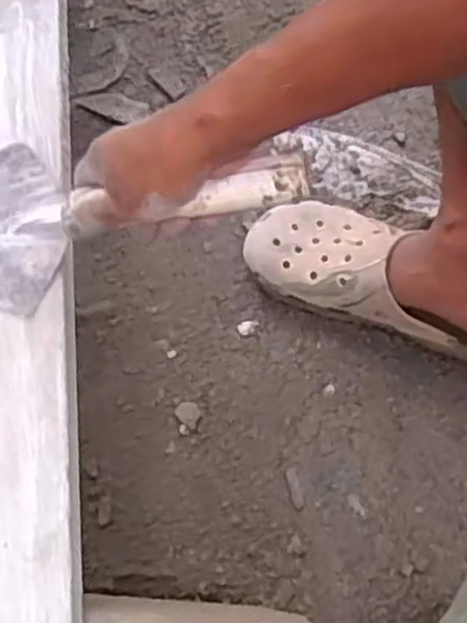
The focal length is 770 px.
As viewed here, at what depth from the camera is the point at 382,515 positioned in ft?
2.449

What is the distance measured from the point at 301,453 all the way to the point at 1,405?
1.032 feet

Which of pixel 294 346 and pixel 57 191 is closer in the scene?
pixel 57 191

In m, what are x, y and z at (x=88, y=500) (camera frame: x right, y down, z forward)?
(-0.136, 0.173, 0.739)

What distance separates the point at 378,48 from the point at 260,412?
441 mm

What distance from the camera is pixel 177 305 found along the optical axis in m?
0.791

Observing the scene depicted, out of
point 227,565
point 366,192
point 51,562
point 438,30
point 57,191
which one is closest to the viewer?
point 438,30

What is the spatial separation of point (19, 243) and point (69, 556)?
0.736 ft

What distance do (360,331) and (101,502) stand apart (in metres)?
0.299

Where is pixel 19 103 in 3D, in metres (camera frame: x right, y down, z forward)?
(-0.183, -0.178, 0.635)

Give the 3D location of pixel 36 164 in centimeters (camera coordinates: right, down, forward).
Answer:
(-15.3, -11.4, 58.2)

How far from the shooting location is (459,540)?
2.417 feet

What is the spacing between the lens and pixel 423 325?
0.734 meters

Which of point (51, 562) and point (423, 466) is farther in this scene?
point (423, 466)

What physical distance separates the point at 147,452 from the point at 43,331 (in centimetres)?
22.8

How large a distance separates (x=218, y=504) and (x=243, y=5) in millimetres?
572

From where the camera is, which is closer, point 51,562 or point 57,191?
point 51,562

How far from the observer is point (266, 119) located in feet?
1.426

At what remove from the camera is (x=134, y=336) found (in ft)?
2.568

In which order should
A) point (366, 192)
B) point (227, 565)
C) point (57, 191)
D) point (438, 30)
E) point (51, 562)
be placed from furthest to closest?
point (366, 192)
point (227, 565)
point (57, 191)
point (51, 562)
point (438, 30)

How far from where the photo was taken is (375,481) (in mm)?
755

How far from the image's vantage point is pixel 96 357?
77.5 centimetres

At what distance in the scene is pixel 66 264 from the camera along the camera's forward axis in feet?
1.891
